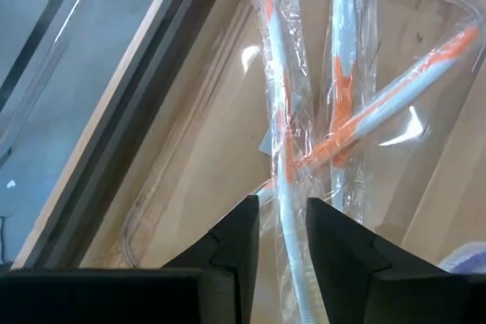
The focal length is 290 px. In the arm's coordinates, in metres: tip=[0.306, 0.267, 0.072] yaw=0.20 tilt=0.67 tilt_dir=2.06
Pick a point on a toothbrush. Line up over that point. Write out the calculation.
Toothbrush: at (478, 256)
Going straight down, the gripper lands at: (295, 224)
Error right in the image ≈ 0.087 m
Error up in the image ≈ -0.016 m
Image right, in the arm's axes = (cos(yaw), sin(yaw)) = (cos(0.20), sin(0.20)) = (0.980, 0.199)
Image up, in the arm's axes = (-sin(yaw), cos(yaw)) = (-0.199, 0.980)
Move = error right * image right + error up * image up = 0.087 * (0.980, 0.199) + (-0.016) * (-0.199, 0.980) = (0.088, 0.002) m
New position = tip + move = (0.306, 0.267) + (0.088, 0.002) = (0.394, 0.269) m
Distance to move = sqrt(0.088^2 + 0.002^2) = 0.088 m
Lined up to begin with (within 0.02 m)? 0.088 >= 0.02, so no
